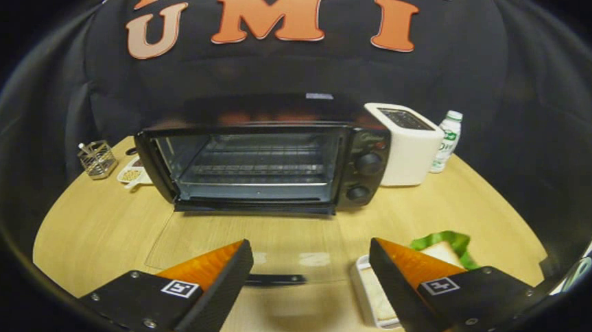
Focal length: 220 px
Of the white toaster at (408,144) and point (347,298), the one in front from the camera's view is point (347,298).
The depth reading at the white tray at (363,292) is 215 millimetres.
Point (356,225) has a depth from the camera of 366 millimetres.
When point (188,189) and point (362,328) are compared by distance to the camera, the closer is point (362,328).
